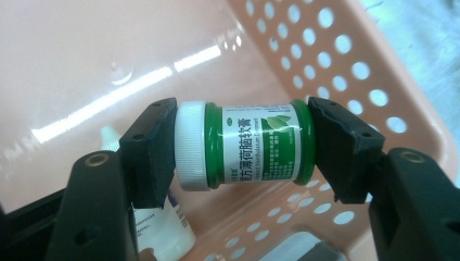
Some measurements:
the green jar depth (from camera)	8.4 centimeters
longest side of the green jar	5.0 centimeters
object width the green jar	2.9 centimeters
